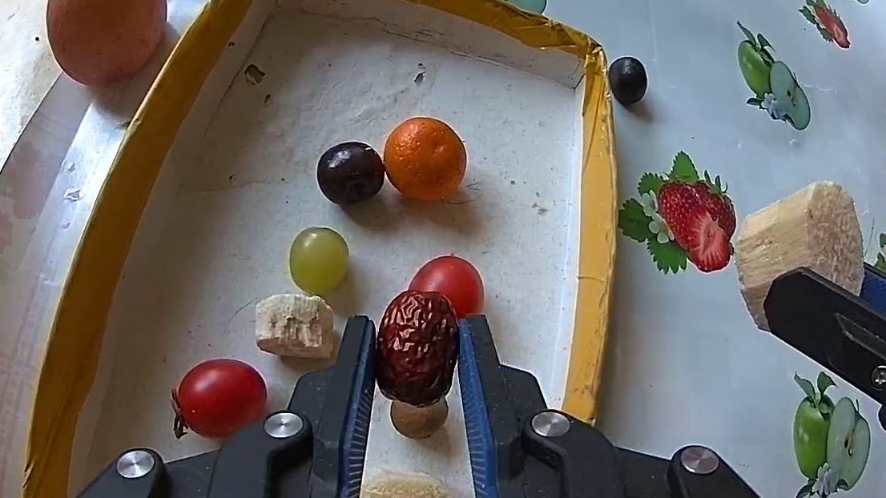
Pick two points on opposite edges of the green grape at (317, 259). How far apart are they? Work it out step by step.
True size ≈ 2.3 cm
Edges: (289, 256), (346, 264)
Apparent size = √((346 - 289)² + (264 - 256)²) = 58 px
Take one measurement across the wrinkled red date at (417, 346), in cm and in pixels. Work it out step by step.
True size ≈ 2.9 cm
Edges: (417, 291), (417, 405)
Apparent size = 405 - 291 = 114 px
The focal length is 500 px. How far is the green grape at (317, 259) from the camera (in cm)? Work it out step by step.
Depth = focal length · true size / apparent size = 500 · 2.3 / 58 = 19.8 cm
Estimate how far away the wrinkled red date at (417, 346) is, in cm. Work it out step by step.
Depth = focal length · true size / apparent size = 500 · 2.9 / 114 = 12.7 cm
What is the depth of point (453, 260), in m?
0.190
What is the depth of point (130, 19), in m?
0.199
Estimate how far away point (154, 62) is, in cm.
23.5
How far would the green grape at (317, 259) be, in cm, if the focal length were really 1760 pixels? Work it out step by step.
Depth = focal length · true size / apparent size = 1760 · 2.3 / 58 = 69.8 cm
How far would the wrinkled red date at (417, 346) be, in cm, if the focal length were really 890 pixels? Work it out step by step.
Depth = focal length · true size / apparent size = 890 · 2.9 / 114 = 22.6 cm
